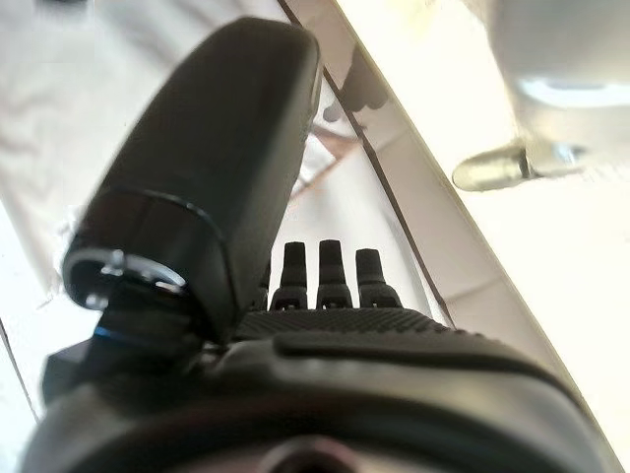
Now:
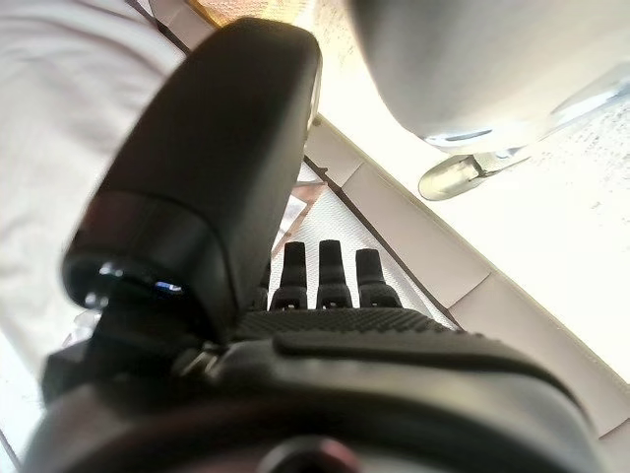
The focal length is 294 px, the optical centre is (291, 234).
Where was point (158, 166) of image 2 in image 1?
on the gripper
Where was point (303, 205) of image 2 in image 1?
[331, 158]
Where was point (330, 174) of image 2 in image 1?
[367, 134]
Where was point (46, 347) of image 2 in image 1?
[48, 238]
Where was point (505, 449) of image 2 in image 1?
on the gripper
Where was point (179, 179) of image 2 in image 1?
on the gripper
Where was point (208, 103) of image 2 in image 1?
on the gripper
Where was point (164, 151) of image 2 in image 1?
on the gripper
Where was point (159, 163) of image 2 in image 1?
on the gripper
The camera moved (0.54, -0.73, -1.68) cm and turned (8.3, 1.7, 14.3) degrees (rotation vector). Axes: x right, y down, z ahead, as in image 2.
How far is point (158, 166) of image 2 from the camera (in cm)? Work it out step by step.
Same point in image 1: it moves with the camera, so can't triangulate
Depth by eye ~ 5.5 cm
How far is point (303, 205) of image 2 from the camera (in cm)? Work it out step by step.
Same point in image 1: (331, 158)
Lens distortion: small
With the camera's turn undone = (331, 158) rotated by (-8.3, -1.7, -14.3) degrees = (307, 196)
Disparity in y = 196 - 205 = -9 px, too small to triangulate
Depth by eye ~ 41.0 cm
